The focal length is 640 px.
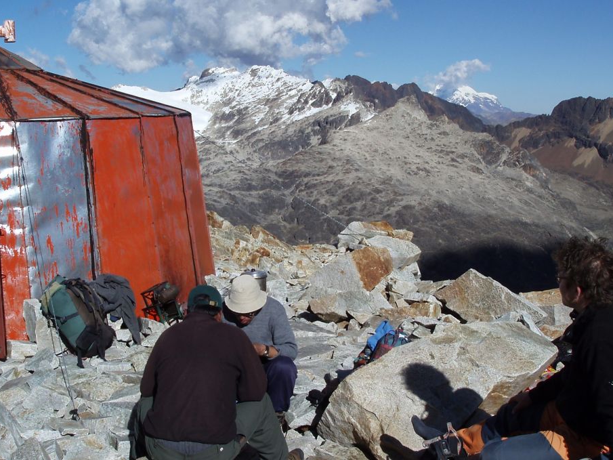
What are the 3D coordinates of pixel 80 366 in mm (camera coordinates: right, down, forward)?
(-2076, 1253, 5873)

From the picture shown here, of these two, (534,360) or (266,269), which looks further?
(266,269)

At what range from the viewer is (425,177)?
35188 mm

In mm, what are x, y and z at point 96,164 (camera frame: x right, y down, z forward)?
(-2418, -749, 7351)

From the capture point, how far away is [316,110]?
157ft

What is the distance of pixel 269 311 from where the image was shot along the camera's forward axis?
179 inches

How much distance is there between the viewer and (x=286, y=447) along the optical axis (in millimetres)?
3875

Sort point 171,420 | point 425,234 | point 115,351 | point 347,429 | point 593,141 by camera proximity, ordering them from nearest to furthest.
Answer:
point 171,420 < point 347,429 < point 115,351 < point 425,234 < point 593,141

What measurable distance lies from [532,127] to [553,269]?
50166mm

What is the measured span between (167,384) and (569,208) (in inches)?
1609

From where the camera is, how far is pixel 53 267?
7059 mm

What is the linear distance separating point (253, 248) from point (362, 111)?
33755 millimetres

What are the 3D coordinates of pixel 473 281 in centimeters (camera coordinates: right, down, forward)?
(231, 71, 892)

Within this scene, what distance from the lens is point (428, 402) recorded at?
4.44 m

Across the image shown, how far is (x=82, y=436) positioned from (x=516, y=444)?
2720 mm

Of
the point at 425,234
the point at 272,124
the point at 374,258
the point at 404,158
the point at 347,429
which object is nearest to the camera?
the point at 347,429

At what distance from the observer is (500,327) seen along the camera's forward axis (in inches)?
205

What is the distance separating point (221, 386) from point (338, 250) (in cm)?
1213

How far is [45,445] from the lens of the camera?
402 centimetres

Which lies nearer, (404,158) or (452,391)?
(452,391)

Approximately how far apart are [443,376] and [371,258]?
21.7 ft

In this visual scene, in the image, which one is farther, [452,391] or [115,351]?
[115,351]

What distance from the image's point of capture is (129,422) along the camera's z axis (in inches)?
177
